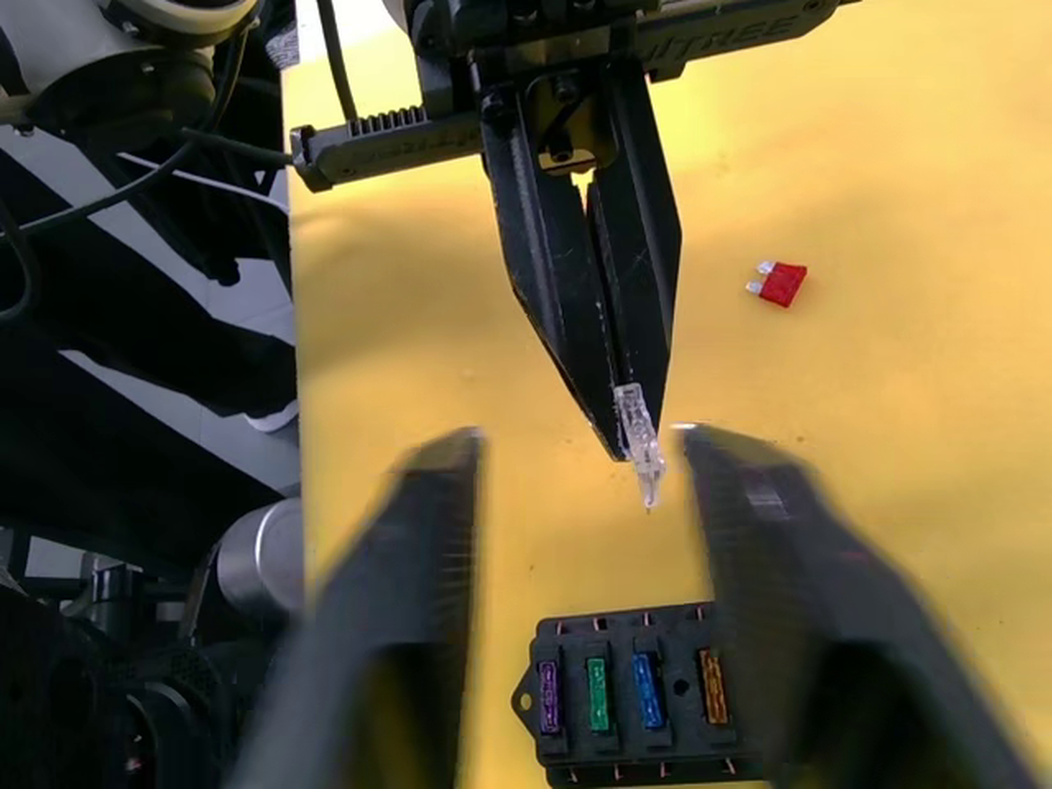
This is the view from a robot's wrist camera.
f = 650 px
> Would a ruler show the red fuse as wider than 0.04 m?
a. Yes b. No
b.
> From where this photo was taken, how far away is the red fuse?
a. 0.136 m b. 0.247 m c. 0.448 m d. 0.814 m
b.
